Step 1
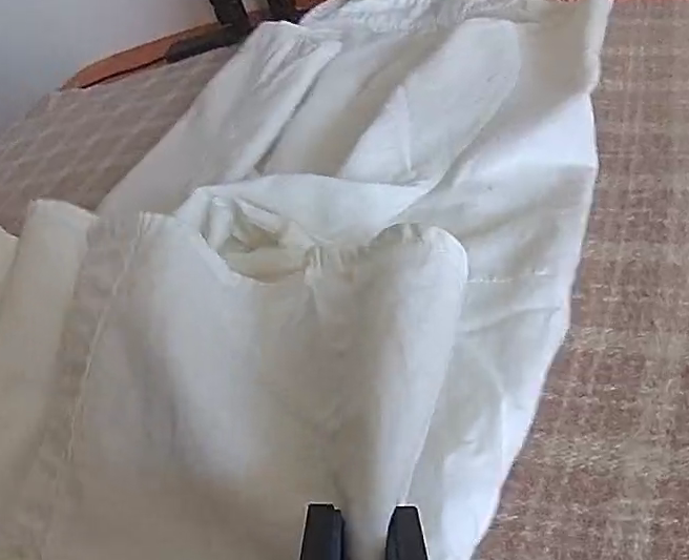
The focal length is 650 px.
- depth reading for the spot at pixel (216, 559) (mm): 118
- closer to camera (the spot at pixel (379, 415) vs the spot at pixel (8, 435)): spot at pixel (379, 415)
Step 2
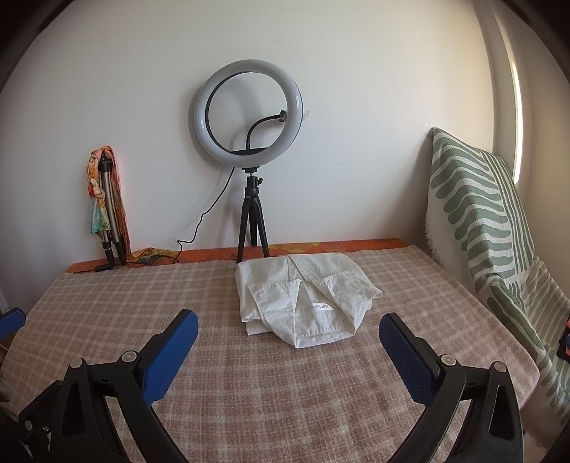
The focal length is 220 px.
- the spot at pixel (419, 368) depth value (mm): 60
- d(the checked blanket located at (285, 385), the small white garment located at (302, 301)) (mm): 143
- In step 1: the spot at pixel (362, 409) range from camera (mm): 122
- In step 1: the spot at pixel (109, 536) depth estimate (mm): 128
